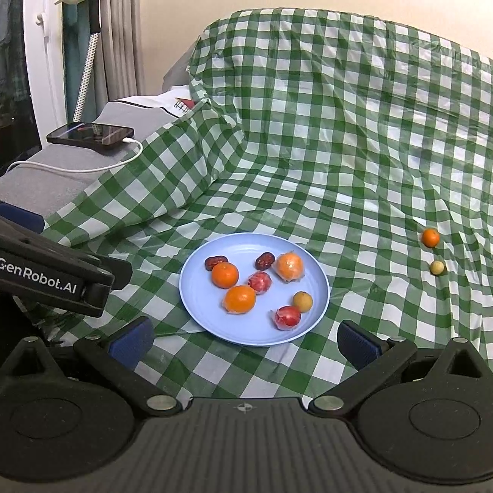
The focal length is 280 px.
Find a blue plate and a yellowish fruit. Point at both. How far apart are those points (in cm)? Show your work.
Blue plate: pixel (203, 314), depth ~ 34.9 cm
Yellowish fruit: pixel (437, 267), depth ~ 41.2 cm
Offset in the image plane ~ 39.0 cm
Depth offset = 41.2 - 34.9 = 6.3 cm
Straight-line distance = sqrt(offset in the image plane**2 + depth offset**2) = sqrt(39.0**2 + 6.3**2) = 39.5 cm
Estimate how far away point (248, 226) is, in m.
0.496
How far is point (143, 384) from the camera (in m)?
0.064
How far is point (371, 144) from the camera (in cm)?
57.1
